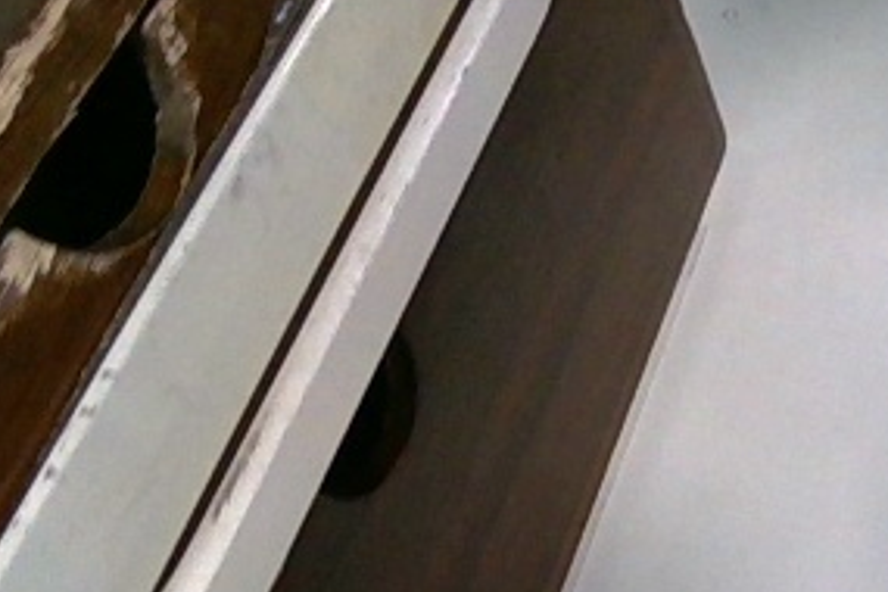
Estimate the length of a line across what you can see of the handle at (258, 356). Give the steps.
Physical size ~ 3.9 cm
Opposite edges: (144, 291), (352, 410)
Size in the image = sqrt((352 - 144)**2 + (410 - 291)**2) = 240 px
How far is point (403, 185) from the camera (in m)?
0.203
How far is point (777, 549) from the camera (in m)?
0.334
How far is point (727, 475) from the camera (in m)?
0.350
